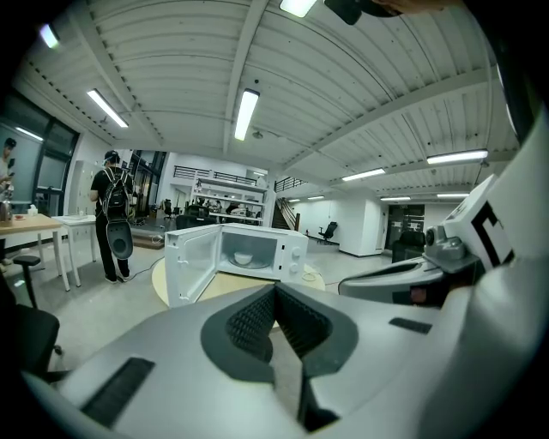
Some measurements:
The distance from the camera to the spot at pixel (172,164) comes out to 14.5 feet.
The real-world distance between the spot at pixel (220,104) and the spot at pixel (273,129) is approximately 3.8 feet.
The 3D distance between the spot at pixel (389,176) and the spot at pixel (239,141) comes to 15.0 feet.
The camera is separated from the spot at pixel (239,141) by 9.6 feet.
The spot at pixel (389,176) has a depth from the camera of 10.3 feet.
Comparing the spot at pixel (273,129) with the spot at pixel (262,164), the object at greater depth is the spot at pixel (262,164).
